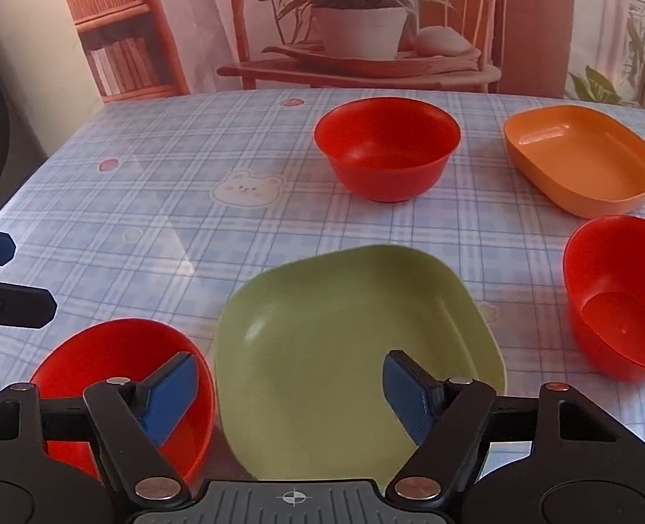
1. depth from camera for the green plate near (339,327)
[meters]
0.271
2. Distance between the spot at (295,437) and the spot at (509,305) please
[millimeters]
167
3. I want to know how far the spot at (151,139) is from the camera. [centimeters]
50.2
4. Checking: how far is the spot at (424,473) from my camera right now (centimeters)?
6.1
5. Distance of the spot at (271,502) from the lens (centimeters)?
5.4
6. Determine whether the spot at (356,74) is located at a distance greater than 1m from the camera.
No
